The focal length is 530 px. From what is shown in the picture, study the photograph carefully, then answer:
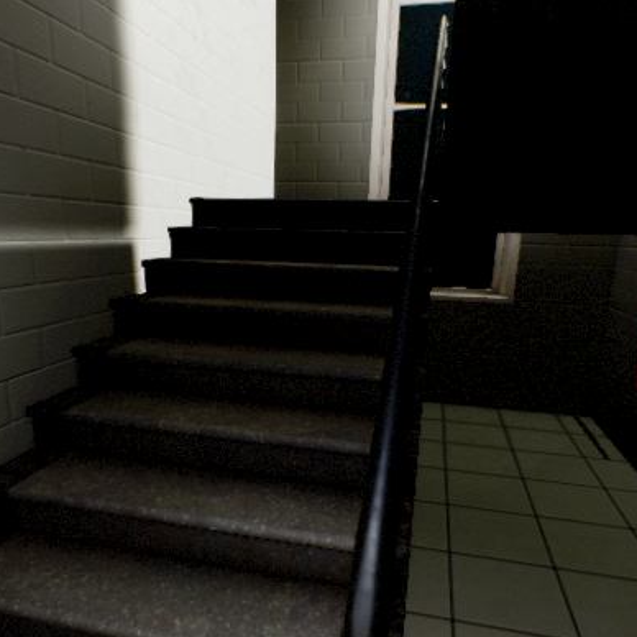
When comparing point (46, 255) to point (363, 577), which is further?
point (46, 255)

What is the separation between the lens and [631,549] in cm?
268

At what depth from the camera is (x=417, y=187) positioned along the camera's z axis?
148 cm

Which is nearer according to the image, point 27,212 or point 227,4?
point 27,212

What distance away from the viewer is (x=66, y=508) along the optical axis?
170 cm

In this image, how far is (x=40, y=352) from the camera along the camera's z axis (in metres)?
2.08

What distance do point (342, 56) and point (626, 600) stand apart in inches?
175

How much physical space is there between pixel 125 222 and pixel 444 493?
242 centimetres

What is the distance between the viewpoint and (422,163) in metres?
1.59

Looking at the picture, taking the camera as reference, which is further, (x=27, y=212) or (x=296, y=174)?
(x=296, y=174)

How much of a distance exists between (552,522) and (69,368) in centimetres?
267

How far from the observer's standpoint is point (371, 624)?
0.62m

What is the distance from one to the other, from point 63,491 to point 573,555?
2426 mm

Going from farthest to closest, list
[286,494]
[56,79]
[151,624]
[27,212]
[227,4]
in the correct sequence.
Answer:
1. [227,4]
2. [56,79]
3. [27,212]
4. [286,494]
5. [151,624]

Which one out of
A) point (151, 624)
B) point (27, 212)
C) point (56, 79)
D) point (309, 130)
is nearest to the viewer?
point (151, 624)

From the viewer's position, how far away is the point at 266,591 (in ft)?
4.90

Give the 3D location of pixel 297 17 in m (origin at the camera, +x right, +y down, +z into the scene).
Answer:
(-0.19, -2.57, 4.80)

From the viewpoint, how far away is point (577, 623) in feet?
6.97

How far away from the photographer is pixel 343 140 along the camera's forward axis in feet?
16.0

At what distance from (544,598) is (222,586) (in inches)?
62.1

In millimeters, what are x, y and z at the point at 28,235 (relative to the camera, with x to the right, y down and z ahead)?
(-1103, -305, 2009)

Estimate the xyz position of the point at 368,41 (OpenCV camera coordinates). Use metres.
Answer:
(0.42, -2.32, 4.71)

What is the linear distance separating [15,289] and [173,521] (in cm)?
106
